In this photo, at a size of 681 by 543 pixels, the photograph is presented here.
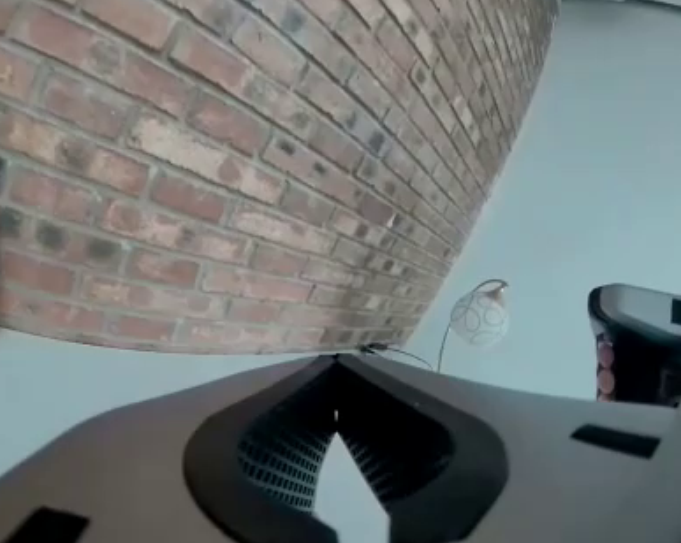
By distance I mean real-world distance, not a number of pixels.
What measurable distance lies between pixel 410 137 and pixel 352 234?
0.252 metres

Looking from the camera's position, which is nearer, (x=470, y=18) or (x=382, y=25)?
(x=382, y=25)

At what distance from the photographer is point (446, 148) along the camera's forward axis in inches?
24.68

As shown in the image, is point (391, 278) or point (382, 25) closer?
point (382, 25)

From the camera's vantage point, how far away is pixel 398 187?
584 millimetres

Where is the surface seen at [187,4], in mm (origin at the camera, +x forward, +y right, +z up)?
(189, -180, 304)

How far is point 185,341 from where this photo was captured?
17.61 inches

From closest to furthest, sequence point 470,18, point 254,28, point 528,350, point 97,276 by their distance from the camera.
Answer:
point 254,28 → point 97,276 → point 470,18 → point 528,350

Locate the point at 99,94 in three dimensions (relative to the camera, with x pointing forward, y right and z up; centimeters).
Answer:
(19.3, -27.3, 18.9)

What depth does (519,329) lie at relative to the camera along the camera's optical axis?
0.869m

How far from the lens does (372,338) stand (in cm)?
88.8

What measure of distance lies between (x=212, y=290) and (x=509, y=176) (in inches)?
43.24

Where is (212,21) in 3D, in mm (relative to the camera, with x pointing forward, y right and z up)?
(217, -157, 297)

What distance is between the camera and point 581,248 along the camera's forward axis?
765mm

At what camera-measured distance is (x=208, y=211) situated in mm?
357

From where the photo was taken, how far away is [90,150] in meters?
0.220

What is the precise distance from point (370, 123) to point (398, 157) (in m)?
0.117

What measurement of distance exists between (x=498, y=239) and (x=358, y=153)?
756 mm

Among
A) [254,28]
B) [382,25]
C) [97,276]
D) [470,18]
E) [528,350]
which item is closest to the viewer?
[254,28]

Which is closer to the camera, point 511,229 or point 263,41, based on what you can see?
point 263,41

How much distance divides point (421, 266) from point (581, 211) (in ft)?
2.128

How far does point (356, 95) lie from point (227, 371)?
563 mm

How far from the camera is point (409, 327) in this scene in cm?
104.9
